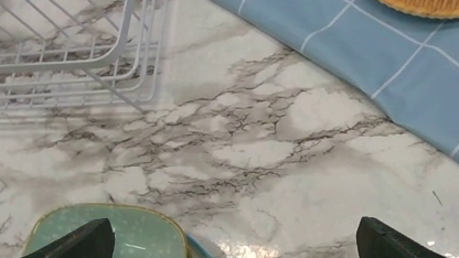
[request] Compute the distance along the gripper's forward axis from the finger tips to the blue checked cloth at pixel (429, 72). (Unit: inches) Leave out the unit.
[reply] 9
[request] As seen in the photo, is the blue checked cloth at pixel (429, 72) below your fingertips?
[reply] no
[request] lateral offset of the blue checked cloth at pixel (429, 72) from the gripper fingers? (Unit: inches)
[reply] right by 6
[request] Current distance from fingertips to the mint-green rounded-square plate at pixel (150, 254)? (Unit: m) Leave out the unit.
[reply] 0.19
